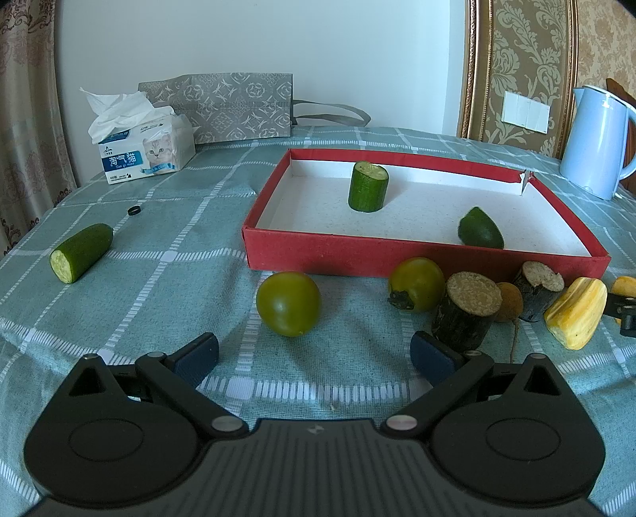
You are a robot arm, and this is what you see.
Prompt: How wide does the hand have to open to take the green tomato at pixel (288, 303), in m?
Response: 0.035 meters

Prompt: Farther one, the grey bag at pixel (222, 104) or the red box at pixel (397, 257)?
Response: the grey bag

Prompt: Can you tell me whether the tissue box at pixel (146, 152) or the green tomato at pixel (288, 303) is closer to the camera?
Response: the green tomato

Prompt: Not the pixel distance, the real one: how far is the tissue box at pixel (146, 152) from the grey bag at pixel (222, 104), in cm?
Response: 17.0 centimeters

